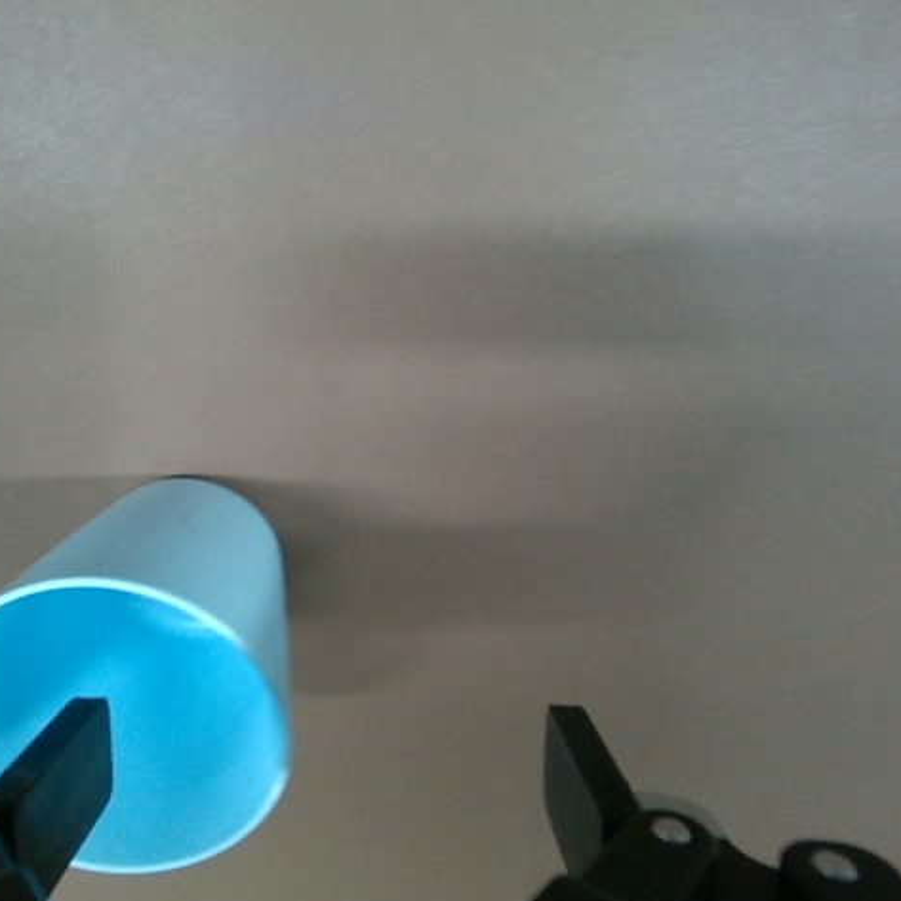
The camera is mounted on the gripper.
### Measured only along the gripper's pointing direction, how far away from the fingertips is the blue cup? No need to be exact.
About 8 centimetres along the axis.

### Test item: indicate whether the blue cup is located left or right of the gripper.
Left, no doubt.

